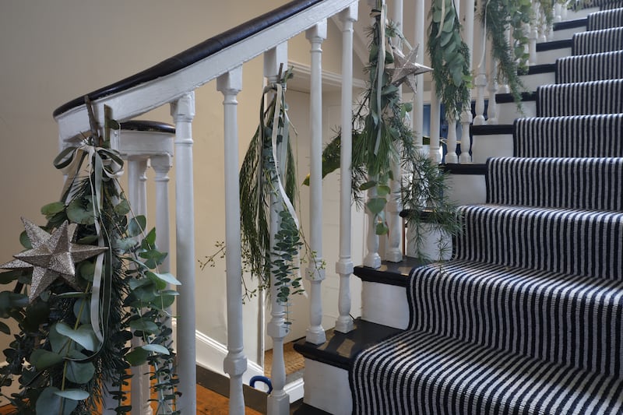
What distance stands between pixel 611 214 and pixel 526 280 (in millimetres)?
324

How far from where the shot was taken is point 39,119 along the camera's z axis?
6.18ft

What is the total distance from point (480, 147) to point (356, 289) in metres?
2.14

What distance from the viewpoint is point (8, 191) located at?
5.99 feet

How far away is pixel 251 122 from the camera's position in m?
2.71

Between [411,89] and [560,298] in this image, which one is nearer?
[560,298]

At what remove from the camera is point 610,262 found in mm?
1132

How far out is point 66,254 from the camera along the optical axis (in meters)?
0.69

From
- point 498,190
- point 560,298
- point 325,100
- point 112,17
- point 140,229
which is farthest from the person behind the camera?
point 325,100

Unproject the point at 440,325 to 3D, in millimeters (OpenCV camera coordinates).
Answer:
(344, 316, 1186)

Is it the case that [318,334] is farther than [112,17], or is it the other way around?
[112,17]

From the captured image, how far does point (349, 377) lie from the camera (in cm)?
109

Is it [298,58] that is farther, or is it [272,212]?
[298,58]

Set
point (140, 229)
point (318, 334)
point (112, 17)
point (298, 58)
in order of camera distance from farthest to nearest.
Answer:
point (298, 58) > point (112, 17) > point (318, 334) > point (140, 229)

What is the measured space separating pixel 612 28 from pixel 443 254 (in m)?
1.68

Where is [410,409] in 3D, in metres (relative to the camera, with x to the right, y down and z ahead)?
(0.22, 0.45, 0.99)

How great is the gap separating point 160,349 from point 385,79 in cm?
90

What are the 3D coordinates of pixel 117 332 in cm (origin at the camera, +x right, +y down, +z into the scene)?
(-33, 21, 76)

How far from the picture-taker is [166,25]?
7.49 ft

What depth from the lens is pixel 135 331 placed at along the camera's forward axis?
815 mm

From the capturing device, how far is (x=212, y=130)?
2.49 metres

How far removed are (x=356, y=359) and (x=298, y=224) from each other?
371 mm

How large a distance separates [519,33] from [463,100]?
0.67 m
